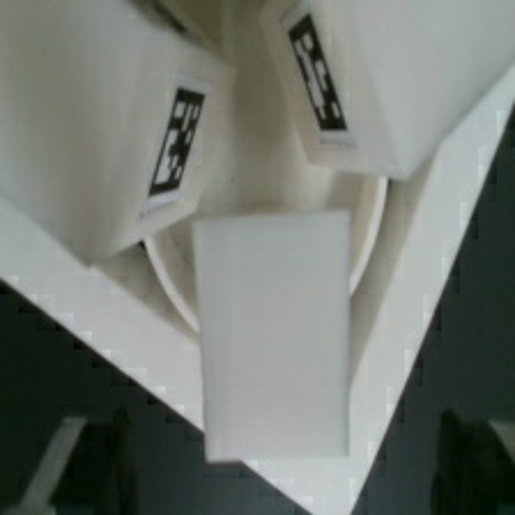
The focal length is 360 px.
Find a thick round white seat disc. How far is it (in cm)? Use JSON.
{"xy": [166, 272], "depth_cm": 14.4}
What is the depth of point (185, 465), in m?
0.20
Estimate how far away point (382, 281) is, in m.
0.15
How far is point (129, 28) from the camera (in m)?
0.07
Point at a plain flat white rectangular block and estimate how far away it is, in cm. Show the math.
Pixel: (281, 334)
Opposite edges: (200, 339), (349, 332)
Size in pixels = √((349 − 200)² + (339 − 332)²) = 149 px
Real size ≈ 3.4 cm
Distance = focal length × real size ÷ size in pixels = 360 × 3.4 ÷ 149 = 8.2 cm
